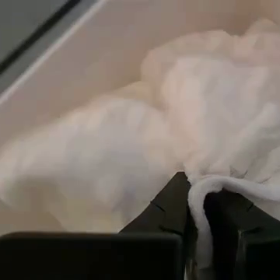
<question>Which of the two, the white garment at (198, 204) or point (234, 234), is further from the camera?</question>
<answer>the white garment at (198, 204)</answer>
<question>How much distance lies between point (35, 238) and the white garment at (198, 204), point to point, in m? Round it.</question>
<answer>approximately 0.05m</answer>
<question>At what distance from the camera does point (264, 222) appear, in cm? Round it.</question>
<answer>approximately 6cm</answer>
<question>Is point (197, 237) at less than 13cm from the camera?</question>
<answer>yes</answer>
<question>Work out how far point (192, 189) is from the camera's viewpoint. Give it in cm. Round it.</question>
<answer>approximately 8cm</answer>
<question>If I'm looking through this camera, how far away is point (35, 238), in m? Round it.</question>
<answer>approximately 0.04m</answer>
